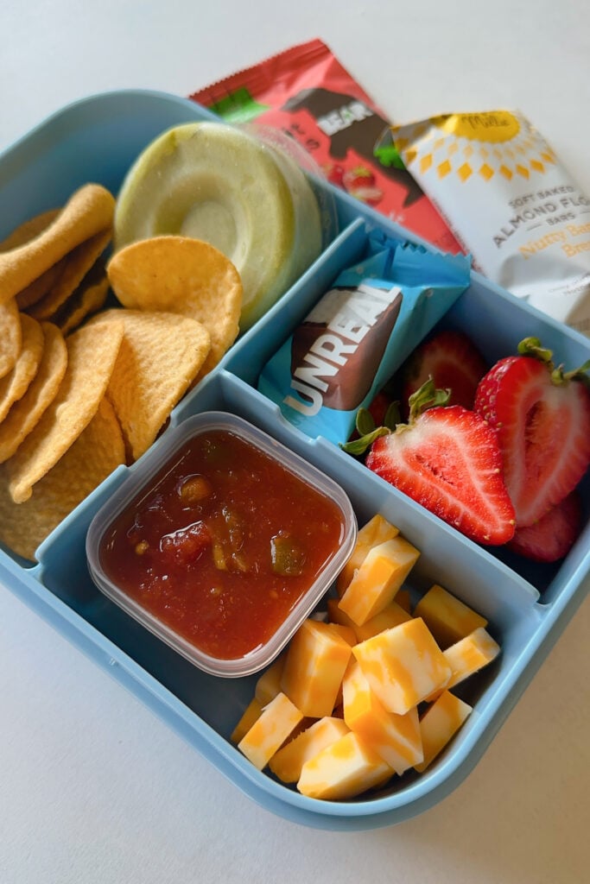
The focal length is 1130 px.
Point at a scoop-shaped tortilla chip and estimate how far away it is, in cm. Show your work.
Position in the image: (66, 406)
Edges: (13, 500), (119, 321)
Span in pixels = √((119 − 13)² + (500 − 321)²) = 208 px
Actual span ≈ 6.5 cm
Distance = focal length × actual span ÷ span in pixels = 1130 × 6.5 ÷ 208 = 35.3 cm
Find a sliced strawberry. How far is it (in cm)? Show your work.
Position in the image: (446, 466)
Edges: (405, 426), (513, 533)
Span in pixels = √((513 − 405)² + (533 − 426)²) = 152 px
Actual span ≈ 4.6 cm
Distance = focal length × actual span ÷ span in pixels = 1130 × 4.6 ÷ 152 = 34.2 cm
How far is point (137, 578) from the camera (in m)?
0.34
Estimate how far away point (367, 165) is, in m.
0.43
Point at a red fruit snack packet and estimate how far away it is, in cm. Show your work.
Position in the image: (330, 132)
Edges: (248, 68), (459, 249)
Span in pixels = √((459 − 248)² + (249 − 68)²) = 278 px
Actual span ≈ 10.8 cm
Distance = focal length × actual span ÷ span in pixels = 1130 × 10.8 ÷ 278 = 43.9 cm
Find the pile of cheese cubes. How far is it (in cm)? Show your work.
Position in the image: (367, 678)
Edges: (290, 782), (434, 586)
Span in pixels = √((434 − 290)² + (782 − 586)²) = 243 px
Actual span ≈ 7.1 cm
Distance = focal length × actual span ÷ span in pixels = 1130 × 7.1 ÷ 243 = 33.0 cm
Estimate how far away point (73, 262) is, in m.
0.40
